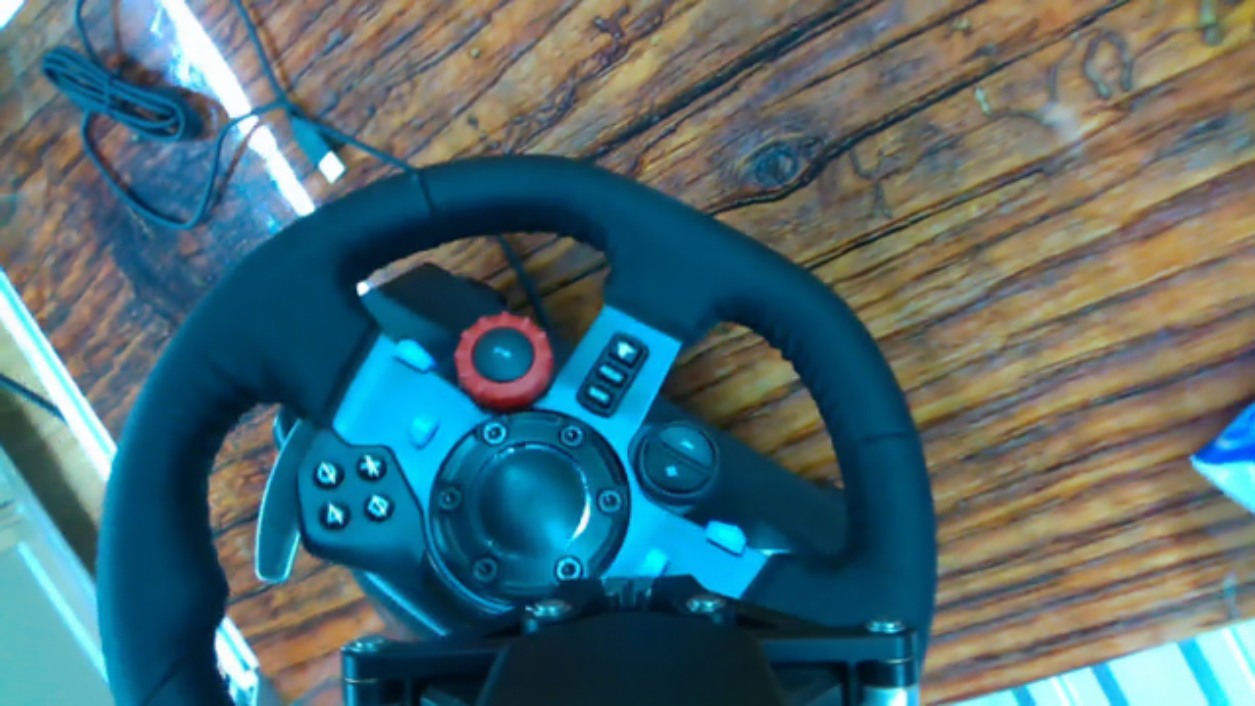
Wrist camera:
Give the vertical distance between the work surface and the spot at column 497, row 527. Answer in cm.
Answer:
Its height is 17.3 centimetres.
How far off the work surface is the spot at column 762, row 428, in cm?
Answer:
It's 0.0 centimetres up.
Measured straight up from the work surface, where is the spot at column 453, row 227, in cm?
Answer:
Its height is 11.8 centimetres.
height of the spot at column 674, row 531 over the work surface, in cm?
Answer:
Its height is 15.0 centimetres.
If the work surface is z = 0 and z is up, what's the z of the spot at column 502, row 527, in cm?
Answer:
Its height is 17.2 centimetres.
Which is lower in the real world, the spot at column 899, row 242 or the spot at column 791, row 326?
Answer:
It's the spot at column 899, row 242.
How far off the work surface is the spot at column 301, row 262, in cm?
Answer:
It's 15.8 centimetres up.
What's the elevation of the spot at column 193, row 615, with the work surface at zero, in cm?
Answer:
It's 23.4 centimetres up.
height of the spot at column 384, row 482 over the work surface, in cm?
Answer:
Its height is 17.9 centimetres.
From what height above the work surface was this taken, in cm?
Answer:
The camera is at 42.2 centimetres.
